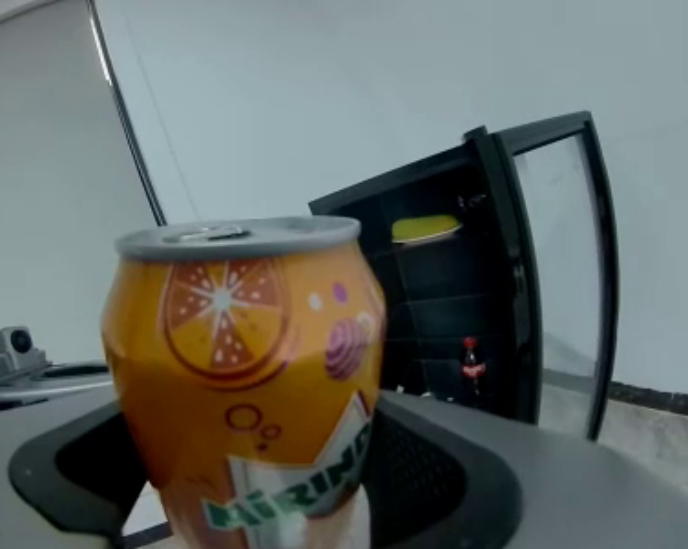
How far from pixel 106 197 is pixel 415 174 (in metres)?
1.048

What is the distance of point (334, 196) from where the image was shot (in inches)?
23.25

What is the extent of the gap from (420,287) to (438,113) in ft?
2.261

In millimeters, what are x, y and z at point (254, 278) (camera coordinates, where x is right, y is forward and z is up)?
(-16, 47, -1)

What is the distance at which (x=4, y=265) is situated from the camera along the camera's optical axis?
51.8cm

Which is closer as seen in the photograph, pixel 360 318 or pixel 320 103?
pixel 360 318

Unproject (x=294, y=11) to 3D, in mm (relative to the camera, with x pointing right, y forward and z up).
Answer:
(-146, 995, 1256)

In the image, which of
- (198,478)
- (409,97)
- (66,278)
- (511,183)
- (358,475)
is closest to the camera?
(198,478)

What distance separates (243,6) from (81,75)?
0.789 meters

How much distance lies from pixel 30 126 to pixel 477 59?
1.708 m

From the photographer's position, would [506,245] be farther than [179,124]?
No

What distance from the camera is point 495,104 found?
2.844ft

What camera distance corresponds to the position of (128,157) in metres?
0.795

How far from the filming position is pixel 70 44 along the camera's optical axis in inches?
22.05

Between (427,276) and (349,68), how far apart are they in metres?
1.022

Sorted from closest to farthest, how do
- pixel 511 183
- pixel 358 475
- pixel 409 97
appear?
1. pixel 358 475
2. pixel 511 183
3. pixel 409 97

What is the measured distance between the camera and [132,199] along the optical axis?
0.820 meters

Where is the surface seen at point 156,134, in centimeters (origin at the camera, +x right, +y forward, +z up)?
(-61.4, 71.7, 48.7)

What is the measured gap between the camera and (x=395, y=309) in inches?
34.48

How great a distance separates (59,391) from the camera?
0.280 feet

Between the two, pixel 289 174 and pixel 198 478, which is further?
pixel 289 174

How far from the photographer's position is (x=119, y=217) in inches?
31.26

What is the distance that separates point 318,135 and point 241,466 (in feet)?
3.891
